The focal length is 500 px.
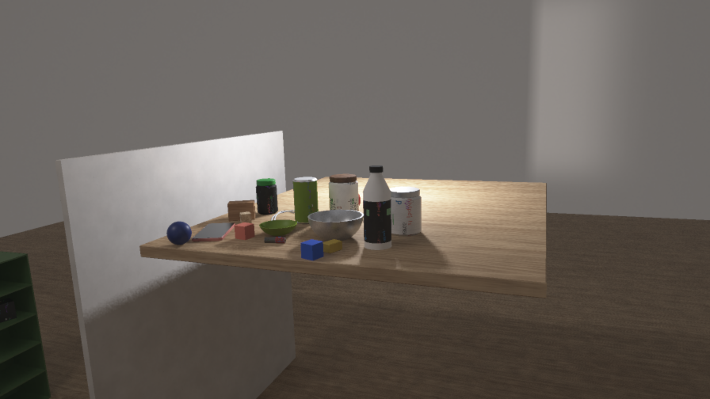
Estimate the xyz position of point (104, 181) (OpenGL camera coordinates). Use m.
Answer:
(-0.679, 0.048, -1.354)

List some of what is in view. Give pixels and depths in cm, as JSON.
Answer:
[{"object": "bottle", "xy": [376, 211], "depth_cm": 108.9}, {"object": "jar", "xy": [266, 196], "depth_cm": 147.6}, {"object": "bowl", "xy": [278, 224], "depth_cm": 130.6}, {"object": "phone", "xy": [214, 232], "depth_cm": 127.2}]

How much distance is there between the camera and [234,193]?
75.96 inches

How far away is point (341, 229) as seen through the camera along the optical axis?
114.7cm

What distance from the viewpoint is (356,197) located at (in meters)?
1.387

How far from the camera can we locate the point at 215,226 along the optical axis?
1339mm

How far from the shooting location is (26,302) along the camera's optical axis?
6.956ft

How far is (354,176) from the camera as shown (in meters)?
1.379

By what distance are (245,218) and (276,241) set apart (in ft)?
0.797

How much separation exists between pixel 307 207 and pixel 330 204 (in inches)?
3.03

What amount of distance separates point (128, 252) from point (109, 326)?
211mm

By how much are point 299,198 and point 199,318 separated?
71.3 cm

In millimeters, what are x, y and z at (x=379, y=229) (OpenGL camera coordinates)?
(53, -67, -1097)

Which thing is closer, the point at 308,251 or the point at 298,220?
the point at 308,251

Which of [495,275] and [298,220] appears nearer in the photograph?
[495,275]

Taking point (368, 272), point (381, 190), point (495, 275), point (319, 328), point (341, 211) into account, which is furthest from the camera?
point (319, 328)

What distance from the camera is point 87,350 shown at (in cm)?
132.7

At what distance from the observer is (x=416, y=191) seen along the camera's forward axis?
1.197m
